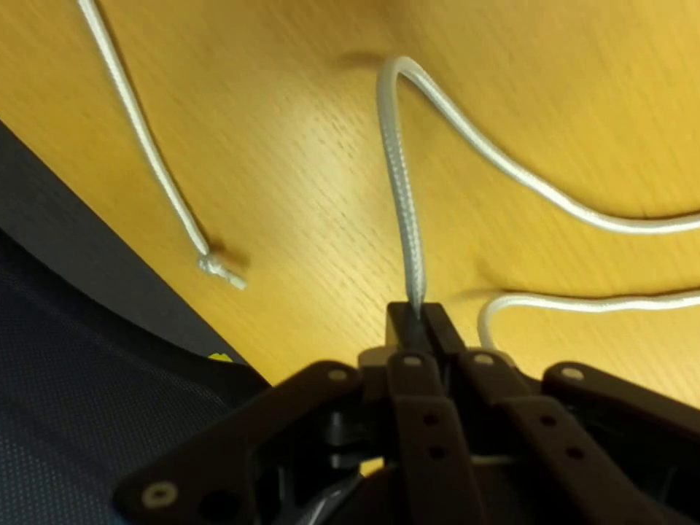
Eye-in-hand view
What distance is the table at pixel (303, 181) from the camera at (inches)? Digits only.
10
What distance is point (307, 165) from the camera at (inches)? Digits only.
10
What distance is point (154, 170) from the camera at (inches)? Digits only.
9
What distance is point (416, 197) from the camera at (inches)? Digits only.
10
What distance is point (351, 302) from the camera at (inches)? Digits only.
11
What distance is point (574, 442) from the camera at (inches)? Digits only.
4
